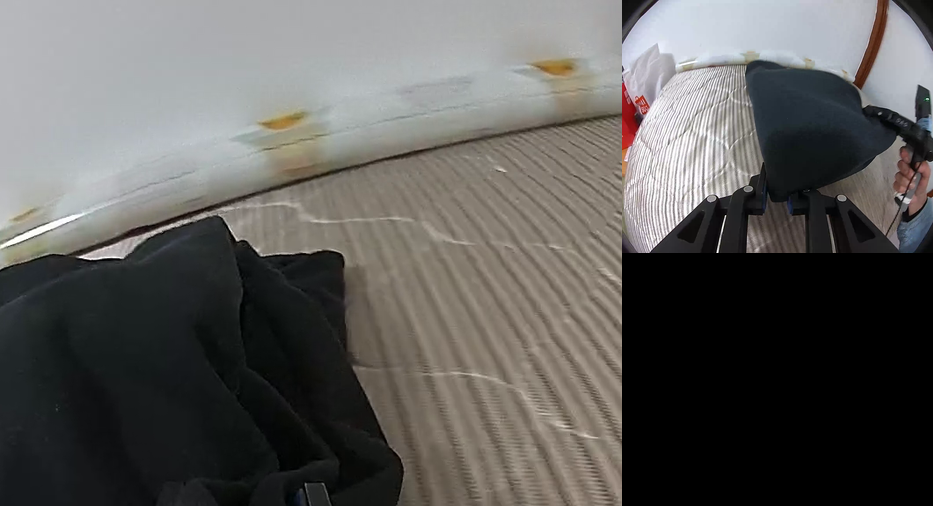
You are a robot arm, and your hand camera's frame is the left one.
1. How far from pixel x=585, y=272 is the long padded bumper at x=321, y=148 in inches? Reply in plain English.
Just about 8.9 in.
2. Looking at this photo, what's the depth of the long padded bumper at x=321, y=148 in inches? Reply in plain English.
About 16.8 in from the camera.
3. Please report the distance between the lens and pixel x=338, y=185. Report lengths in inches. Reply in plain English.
It's 17.4 in away.
